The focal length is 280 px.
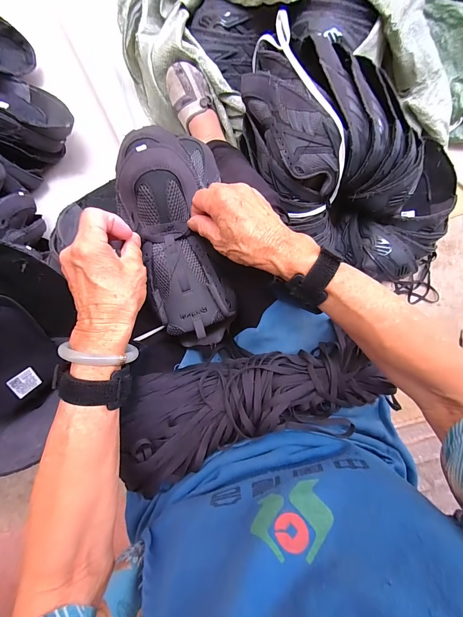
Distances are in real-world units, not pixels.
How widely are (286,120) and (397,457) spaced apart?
0.55m

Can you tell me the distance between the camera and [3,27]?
0.62 meters

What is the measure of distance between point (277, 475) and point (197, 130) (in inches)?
25.07

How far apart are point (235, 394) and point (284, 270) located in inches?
6.33

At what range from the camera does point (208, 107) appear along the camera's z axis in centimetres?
58.6

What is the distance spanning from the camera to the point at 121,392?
262 millimetres

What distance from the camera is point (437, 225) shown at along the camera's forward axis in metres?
0.62

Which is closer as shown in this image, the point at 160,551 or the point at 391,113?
the point at 160,551

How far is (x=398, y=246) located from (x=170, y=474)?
0.62 m

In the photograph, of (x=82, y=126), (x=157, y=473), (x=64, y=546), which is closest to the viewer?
(x=64, y=546)

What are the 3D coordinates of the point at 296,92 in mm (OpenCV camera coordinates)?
(108, -362, 476)

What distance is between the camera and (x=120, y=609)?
0.668ft

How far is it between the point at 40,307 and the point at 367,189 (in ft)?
1.96

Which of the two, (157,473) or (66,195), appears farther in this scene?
(66,195)

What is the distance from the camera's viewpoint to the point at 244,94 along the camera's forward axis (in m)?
0.51

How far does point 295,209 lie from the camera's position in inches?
22.49

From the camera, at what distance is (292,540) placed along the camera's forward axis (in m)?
0.20

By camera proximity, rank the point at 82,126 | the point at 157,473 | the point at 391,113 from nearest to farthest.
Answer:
the point at 157,473
the point at 391,113
the point at 82,126

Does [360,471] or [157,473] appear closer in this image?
[360,471]

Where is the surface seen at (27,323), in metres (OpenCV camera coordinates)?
(-0.218, 0.017, 0.305)

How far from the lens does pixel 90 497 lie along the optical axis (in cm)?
23.3

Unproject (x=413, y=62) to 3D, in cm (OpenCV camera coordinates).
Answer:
(39.1, -52.7, 61.0)

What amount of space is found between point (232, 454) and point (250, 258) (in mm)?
221
